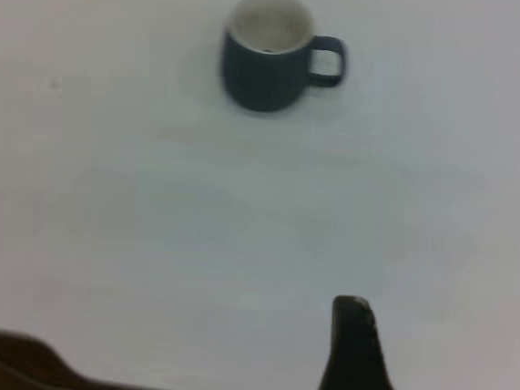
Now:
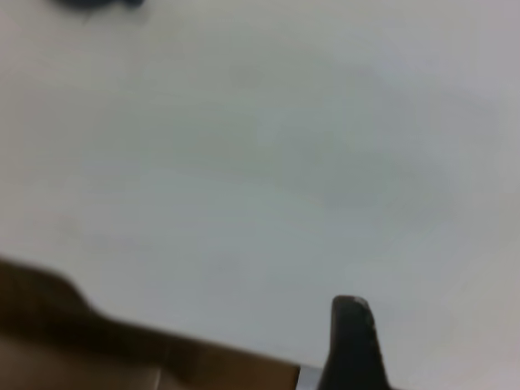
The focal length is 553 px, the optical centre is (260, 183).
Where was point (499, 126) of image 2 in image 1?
[476, 154]
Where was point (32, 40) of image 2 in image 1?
[8, 100]
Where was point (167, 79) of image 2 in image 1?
[146, 129]
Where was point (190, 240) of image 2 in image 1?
[178, 287]
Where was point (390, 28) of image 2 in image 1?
[361, 69]
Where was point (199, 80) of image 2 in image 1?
[178, 128]
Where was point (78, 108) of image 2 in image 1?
[57, 163]
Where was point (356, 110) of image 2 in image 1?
[336, 148]
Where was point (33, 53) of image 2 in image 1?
[9, 112]
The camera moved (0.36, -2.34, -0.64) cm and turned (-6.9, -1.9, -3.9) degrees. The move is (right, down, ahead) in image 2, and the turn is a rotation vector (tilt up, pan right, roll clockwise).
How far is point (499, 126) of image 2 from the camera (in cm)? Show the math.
Match in image 1: (476, 154)
Lens distortion: small
With the camera's turn undone = (476, 154) rotated by (6.9, 1.9, 3.9) degrees = (504, 102)
Parallax in y = 102 - 126 = -24 px
Pixels from centre = 102 - 183 = -81 px
Depth = (focal length · move down - pixels from centre · move ahead) / parallax = (553 · (-2.34) - (-81) · (-0.64)) / (-24) = (-1294.02 - 51.84) / (-24) = -1345.86 / (-24) = 56.1 cm
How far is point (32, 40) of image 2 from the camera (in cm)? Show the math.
Match in image 1: (8, 100)
Lens distortion: small
With the camera's turn undone = (8, 100) rotated by (6.9, 1.9, 3.9) degrees = (32, 15)
Parallax in y = 15 - 40 = -25 px
Pixels from centre = 15 - 183 = -168 px
Depth = (focal length · move down - pixels from centre · move ahead) / parallax = (553 · (-2.34) - (-168) · (-0.64)) / (-25) = (-1294.02 - 107.52) / (-25) = -1401.54 / (-25) = 56.1 cm
